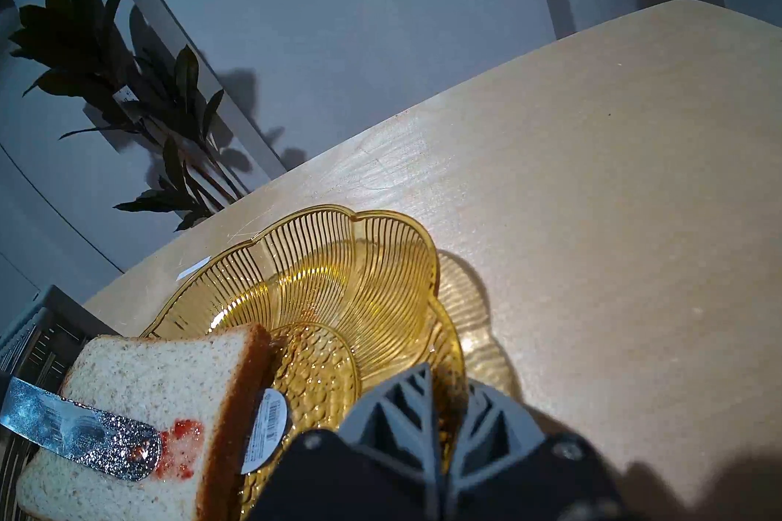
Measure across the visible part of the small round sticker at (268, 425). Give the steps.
True size: about 3.4 cm
Endpoints: (256, 469), (279, 392)
Size in the image = sqrt((279 - 256)^2 + (469 - 392)^2) = 80 px
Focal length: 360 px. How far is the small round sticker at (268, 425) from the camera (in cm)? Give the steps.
Distance from the camera = focal length * true size / size in the image = 360 * 3.4 / 80 = 15.3 cm
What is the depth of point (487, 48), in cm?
128.2
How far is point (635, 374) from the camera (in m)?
0.108
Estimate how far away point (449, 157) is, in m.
0.241
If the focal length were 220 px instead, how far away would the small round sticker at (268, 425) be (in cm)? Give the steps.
Distance from the camera = focal length * true size / size in the image = 220 * 3.4 / 80 = 9.3 cm
